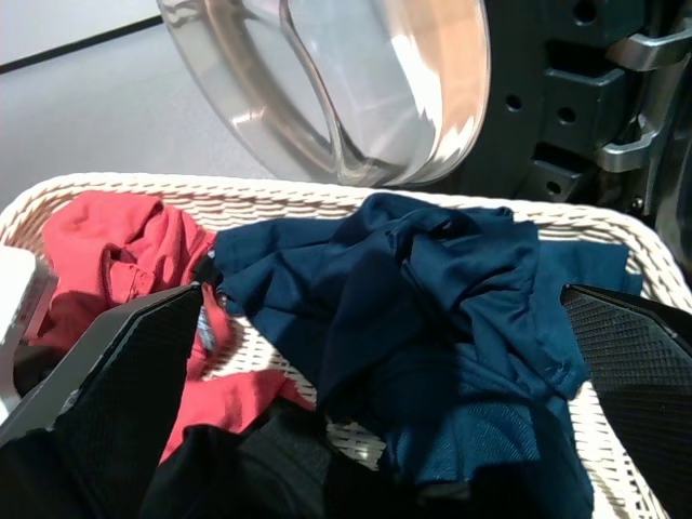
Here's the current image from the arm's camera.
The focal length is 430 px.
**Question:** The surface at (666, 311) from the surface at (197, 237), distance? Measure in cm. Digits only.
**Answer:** 28.9

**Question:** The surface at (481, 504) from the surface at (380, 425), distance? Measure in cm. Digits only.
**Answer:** 6.1

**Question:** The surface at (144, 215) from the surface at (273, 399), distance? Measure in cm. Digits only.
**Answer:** 15.9

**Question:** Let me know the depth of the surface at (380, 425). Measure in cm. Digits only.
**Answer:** 23.0

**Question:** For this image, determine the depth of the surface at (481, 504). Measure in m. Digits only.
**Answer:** 0.196

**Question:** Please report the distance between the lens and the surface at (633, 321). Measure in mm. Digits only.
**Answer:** 80

